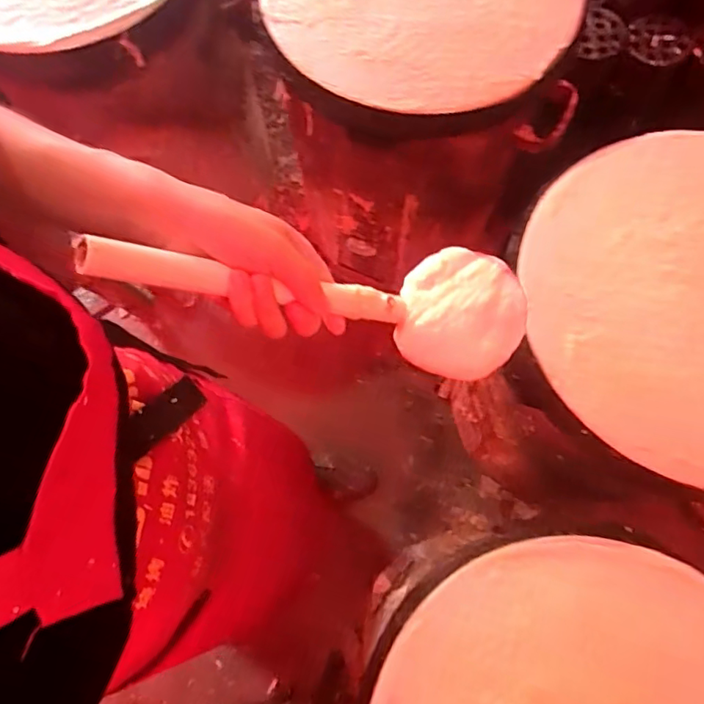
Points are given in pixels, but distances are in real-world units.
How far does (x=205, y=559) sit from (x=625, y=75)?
915 mm

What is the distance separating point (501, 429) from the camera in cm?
75.7

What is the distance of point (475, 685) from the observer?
1.532 feet

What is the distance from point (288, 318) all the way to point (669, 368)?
381 mm

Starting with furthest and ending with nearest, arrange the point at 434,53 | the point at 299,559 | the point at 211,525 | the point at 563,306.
the point at 299,559 → the point at 434,53 → the point at 563,306 → the point at 211,525

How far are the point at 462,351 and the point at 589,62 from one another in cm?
68.0

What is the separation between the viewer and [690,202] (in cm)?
57.3

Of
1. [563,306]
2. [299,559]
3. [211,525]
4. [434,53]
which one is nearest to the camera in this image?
[211,525]

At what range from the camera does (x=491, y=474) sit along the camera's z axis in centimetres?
94.7

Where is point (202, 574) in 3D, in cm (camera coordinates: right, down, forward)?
(-13.0, 19.4, 47.8)

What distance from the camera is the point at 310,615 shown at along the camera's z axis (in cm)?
119.4

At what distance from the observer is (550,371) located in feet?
1.747

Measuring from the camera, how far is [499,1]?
0.640 meters

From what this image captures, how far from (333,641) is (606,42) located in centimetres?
121.2

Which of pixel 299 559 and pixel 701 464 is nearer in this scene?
pixel 701 464

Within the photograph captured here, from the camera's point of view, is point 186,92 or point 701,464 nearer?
point 701,464

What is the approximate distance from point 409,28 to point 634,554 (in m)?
0.595

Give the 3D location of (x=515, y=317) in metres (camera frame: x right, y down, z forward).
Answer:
(0.129, -0.027, 0.434)

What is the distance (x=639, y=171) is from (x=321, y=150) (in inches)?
15.15

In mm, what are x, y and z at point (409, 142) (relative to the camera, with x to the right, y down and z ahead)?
(65, -236, 626)

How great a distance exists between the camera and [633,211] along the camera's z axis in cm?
57.4

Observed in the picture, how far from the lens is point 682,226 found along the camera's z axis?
1.858ft
